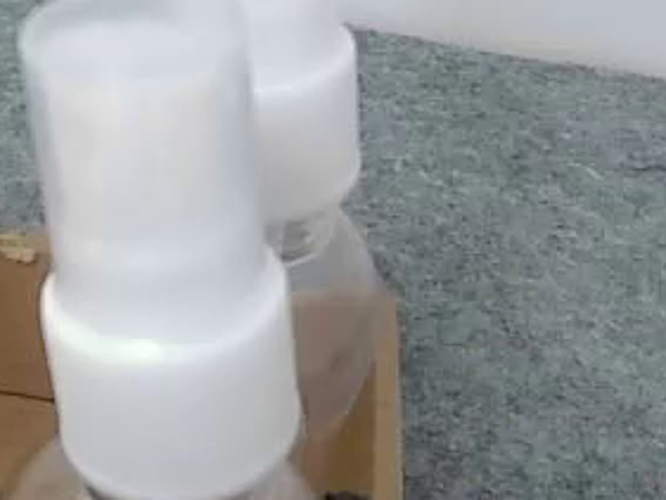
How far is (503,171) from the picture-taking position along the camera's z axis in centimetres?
35.0

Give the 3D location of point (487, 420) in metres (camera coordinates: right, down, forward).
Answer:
(0.039, 0.044, 0.280)

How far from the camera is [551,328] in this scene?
30.8 cm

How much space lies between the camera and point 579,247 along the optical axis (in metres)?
0.33

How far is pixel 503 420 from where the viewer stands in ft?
0.92

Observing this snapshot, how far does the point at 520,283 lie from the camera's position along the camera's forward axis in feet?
1.05

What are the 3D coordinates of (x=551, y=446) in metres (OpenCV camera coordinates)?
(0.055, 0.050, 0.278)

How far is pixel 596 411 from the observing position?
0.29 meters

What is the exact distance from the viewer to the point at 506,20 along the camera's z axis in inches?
15.83

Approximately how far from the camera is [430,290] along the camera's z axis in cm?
31.2

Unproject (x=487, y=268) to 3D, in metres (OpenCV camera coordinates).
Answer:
(0.045, 0.006, 0.321)

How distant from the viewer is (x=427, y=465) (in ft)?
0.88
